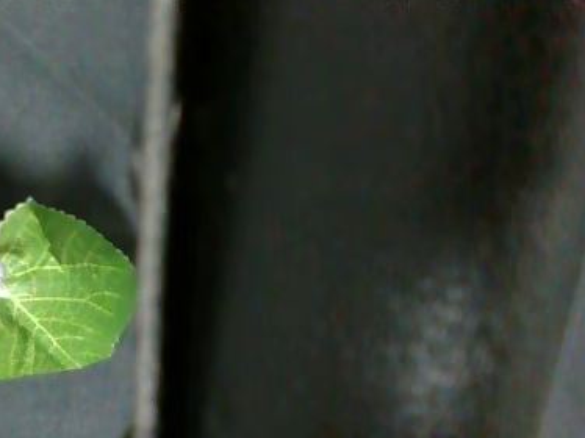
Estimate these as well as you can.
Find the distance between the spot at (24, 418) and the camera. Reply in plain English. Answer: The spot at (24, 418) sits 28.4 centimetres from the camera.
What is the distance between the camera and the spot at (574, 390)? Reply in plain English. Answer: The estimated depth of the spot at (574, 390) from the camera is 29.9 centimetres.
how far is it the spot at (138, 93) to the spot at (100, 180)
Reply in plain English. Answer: The distance separating the spot at (138, 93) and the spot at (100, 180) is roughly 2.9 centimetres.
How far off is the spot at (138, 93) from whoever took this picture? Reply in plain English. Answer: The spot at (138, 93) lies at roughly 28.8 centimetres from the camera.
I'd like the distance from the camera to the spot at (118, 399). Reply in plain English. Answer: Seen from the camera, the spot at (118, 399) lies at a depth of 28.7 centimetres.
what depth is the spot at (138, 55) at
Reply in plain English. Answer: The distance between the lens and the spot at (138, 55) is 28.8 centimetres.
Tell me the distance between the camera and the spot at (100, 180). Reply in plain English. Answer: Measured from the camera, the spot at (100, 180) is 28.6 centimetres away.
